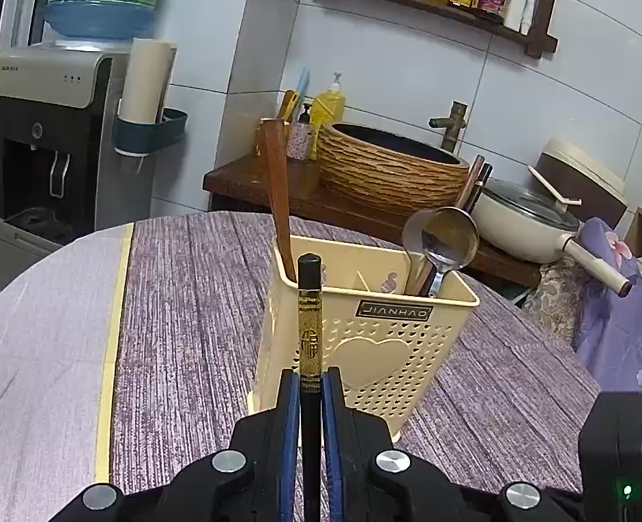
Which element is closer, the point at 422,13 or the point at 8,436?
the point at 8,436

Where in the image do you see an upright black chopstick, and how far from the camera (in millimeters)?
(308, 308), 116 millimeters

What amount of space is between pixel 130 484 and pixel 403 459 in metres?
0.247

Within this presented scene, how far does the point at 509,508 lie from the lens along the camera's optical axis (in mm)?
60

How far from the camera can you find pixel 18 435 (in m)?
0.233

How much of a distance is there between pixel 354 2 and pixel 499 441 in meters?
1.194

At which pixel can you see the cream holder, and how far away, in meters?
[378, 334], 0.266 meters

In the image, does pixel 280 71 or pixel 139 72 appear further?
pixel 280 71

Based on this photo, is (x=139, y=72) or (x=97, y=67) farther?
(x=139, y=72)

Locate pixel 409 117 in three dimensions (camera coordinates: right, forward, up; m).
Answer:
(0.266, 1.184, 0.429)

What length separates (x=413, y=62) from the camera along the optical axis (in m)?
1.121

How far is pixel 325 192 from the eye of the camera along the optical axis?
94.7 cm

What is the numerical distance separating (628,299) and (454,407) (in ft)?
2.189

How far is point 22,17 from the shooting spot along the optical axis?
67.8cm

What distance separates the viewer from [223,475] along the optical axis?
7.2cm

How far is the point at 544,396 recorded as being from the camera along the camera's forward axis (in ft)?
1.448

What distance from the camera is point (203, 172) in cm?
95.8

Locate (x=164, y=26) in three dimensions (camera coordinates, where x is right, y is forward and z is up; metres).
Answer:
(-0.364, 0.824, 0.555)

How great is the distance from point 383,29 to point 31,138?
3.215 feet
